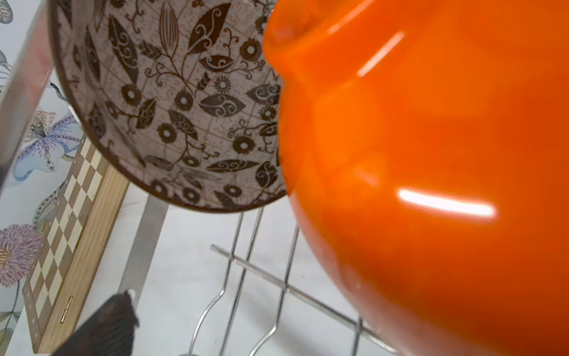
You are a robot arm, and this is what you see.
<question>distance from camera to point x=236, y=98? A rough figure will do. Reply in plain English.</question>
<answer>Point x=236, y=98 is at a depth of 165 mm.</answer>
<question>Please compare point x=52, y=14 and point x=220, y=168 and say which is nearer to the camera. Reply in plain English.</question>
<answer>Checking point x=52, y=14 against point x=220, y=168, the one with less depth is point x=52, y=14.</answer>
<question>Does point x=2, y=207 or point x=100, y=233 sit farther from the camera? Reply in plain English.</question>
<answer>Of the pair point x=2, y=207 and point x=100, y=233, the one farther out is point x=2, y=207.</answer>
<question>From point x=2, y=207, how far is point x=220, y=168? A rough figure will do. Reply in plain English.</question>
<answer>The vector from point x=2, y=207 to point x=220, y=168 has a length of 567 mm.</answer>
<question>please estimate depth for point x=272, y=313
A rough figure will do. Reply in plain English.</question>
<answer>Point x=272, y=313 is at a depth of 215 mm.</answer>
